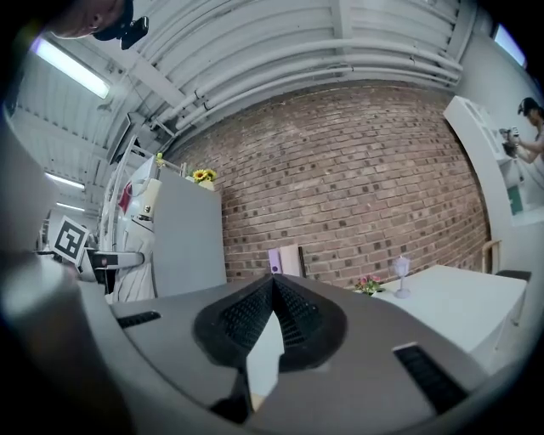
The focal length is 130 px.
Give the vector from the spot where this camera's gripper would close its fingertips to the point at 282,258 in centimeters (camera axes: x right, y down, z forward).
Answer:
(4.7, 15.8, 44.7)

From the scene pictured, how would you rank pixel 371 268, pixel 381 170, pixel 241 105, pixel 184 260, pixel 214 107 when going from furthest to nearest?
pixel 241 105, pixel 214 107, pixel 381 170, pixel 371 268, pixel 184 260

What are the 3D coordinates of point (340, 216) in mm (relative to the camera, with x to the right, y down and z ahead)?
(414, 29, 747)

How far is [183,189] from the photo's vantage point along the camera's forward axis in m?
0.62

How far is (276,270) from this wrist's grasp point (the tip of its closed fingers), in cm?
49.9

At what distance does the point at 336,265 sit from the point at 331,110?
1.24m

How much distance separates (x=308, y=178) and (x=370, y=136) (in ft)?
2.03

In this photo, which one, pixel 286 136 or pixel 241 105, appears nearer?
pixel 286 136

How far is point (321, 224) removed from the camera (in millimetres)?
773

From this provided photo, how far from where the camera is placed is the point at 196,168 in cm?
127.0

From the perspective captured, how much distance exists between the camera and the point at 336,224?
2.447ft

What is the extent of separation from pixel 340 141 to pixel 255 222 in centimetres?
87.6

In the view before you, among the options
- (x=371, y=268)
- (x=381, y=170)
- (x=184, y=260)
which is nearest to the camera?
(x=184, y=260)

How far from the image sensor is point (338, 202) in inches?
30.14

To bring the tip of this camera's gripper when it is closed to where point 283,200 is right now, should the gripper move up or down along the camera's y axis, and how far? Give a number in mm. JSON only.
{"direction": "up", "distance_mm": 126}

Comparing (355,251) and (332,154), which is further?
(332,154)

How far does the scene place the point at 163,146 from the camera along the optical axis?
4.690ft

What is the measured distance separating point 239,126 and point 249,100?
0.40 metres

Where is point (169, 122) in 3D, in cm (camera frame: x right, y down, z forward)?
(-136.1, -116.3, 120.6)

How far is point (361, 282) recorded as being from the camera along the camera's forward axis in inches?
18.10

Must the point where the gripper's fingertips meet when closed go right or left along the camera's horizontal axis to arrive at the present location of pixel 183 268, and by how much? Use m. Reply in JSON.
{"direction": "left", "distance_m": 0.434}

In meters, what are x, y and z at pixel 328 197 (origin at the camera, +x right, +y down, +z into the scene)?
(0.353, -0.090, 0.791)

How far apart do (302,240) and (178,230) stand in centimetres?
69.8

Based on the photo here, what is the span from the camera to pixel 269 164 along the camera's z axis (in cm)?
97.6

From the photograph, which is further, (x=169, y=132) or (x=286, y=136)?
(x=169, y=132)

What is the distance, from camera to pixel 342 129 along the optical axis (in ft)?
2.78

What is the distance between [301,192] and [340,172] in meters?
0.30
